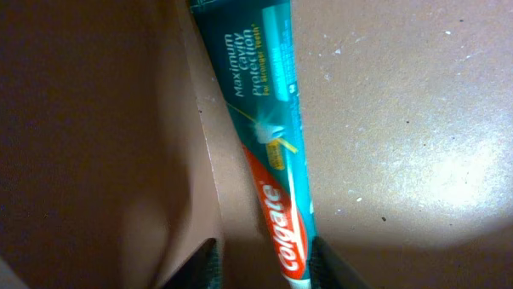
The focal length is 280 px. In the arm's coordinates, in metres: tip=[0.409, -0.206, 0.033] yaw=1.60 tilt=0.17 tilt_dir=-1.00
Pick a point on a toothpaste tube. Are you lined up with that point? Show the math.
Toothpaste tube: pixel (244, 26)
Where the gripper would land: (271, 216)
Gap right in the image: about -0.010 m
Gap up in the image: about 0.069 m
Image right, in the arm's axes = (cos(yaw), sin(yaw)) = (cos(1.60), sin(1.60)) = (-0.029, 1.000)
Image up, in the arm's axes = (-sin(yaw), cos(yaw)) = (-1.000, -0.029)
Move = gap right * image right + gap up * image up = -0.010 * (-0.029, 1.000) + 0.069 * (-1.000, -0.029) = (-0.069, -0.012) m
Target = tip + move = (0.409, -0.206) + (-0.069, -0.012) = (0.340, -0.218) m
Length of the move = sqrt((-0.069)^2 + (-0.012)^2) = 0.070 m
Lined up (within 0.02 m)? 0.070 >= 0.02, so no
